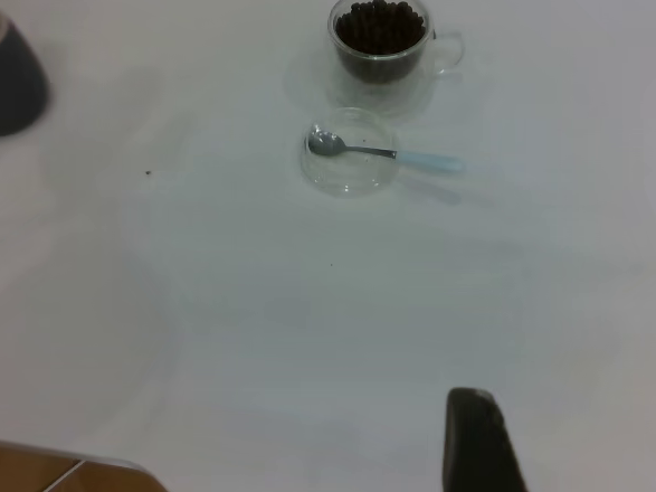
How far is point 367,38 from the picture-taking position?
58.1cm

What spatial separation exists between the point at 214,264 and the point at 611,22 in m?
0.446

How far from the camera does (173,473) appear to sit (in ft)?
1.488

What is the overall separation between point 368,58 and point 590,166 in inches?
8.11

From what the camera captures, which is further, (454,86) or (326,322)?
(454,86)

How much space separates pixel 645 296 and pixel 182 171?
38.1 centimetres

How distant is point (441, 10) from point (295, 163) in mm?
232

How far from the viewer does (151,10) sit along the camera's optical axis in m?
0.688

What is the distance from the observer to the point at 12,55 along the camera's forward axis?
569mm

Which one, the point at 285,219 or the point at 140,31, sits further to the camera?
the point at 140,31

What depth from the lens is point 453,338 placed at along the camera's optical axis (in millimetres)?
497

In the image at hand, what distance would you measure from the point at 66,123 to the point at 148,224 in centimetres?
13.9

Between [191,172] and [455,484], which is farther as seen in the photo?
[191,172]

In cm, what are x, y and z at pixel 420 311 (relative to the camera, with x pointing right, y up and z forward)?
(6.9, -4.9, 50.8)

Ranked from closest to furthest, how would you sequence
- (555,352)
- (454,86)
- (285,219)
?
1. (555,352)
2. (285,219)
3. (454,86)

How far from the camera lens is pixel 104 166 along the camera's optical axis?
1.928ft

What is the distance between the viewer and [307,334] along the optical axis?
0.501 metres

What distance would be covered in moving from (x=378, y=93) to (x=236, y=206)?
16.8 centimetres

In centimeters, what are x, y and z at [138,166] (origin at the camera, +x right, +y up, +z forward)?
(-16.3, 6.9, 58.7)

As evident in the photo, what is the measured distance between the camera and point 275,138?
23.57 inches

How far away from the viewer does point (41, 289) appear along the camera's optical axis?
1.730 feet

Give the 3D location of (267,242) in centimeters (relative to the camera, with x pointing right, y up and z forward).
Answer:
(-4.8, 0.3, 54.4)

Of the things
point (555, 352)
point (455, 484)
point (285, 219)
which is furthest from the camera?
point (285, 219)
